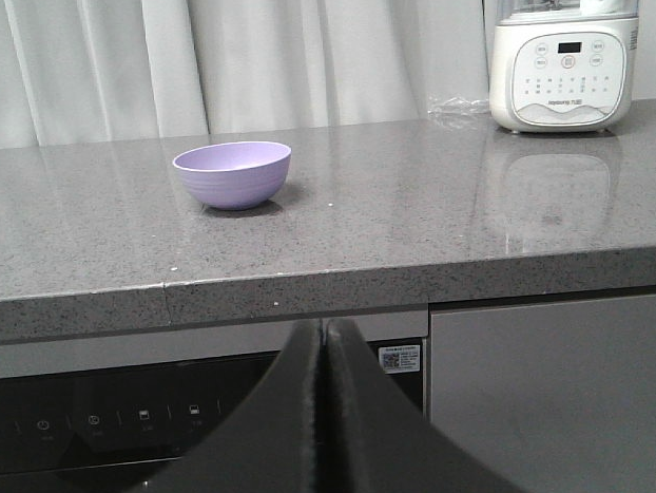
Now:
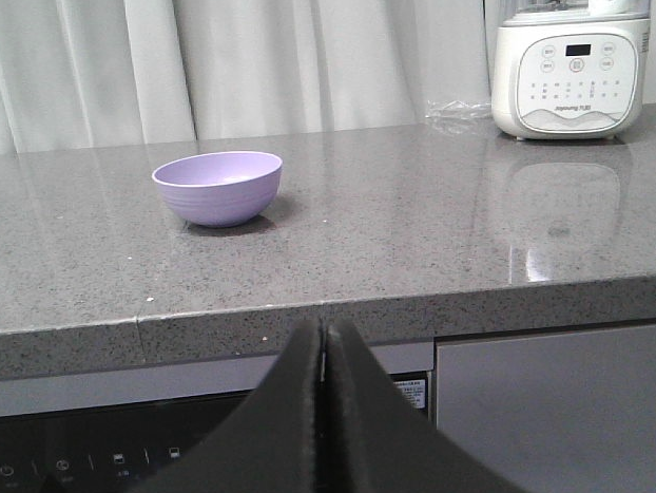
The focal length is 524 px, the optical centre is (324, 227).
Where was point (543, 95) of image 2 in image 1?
[537, 90]
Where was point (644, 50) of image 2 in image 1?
[633, 47]
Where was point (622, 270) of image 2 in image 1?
[597, 244]
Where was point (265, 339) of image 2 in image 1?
[276, 304]
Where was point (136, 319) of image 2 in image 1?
[163, 284]
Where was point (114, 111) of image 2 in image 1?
[131, 107]
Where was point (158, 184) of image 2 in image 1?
[178, 170]
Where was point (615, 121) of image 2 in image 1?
[605, 115]
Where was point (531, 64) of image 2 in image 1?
[525, 61]
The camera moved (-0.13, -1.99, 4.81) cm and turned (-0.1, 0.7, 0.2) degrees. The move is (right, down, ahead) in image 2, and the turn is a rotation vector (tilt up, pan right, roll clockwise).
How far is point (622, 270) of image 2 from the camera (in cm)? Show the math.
Match in image 1: (597, 244)
Lens distortion: small
With the camera's turn undone = (597, 244) rotated by (0.1, -0.7, -0.2) degrees = (589, 242)
Shift in x = 589 - 622 = -33 px
Pixels from centre = 589 - 324 = 265 px
Depth = (focal length × move right - pixels from centre × move ahead) / shift = (524 × (-0.13) - 265 × 4.81) / (-33) = (-68.12 - 1274.65) / (-33) = -1342.77 / (-33) = 40.7 cm
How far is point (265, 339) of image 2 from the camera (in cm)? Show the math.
Match in image 1: (276, 304)
Lens distortion: small
With the camera's turn undone = (276, 304) rotated by (0.1, -0.7, -0.2) degrees = (270, 303)
Shift in y = 303 - 339 = -36 px
Pixels from centre = 303 - 227 = 76 px
Depth = (focal length × move down - pixels from centre × move ahead) / shift = (524 × (-1.99) - 76 × 4.81) / (-36) = (-1042.76 - 365.56) / (-36) = -1408.32 / (-36) = 39.1 cm
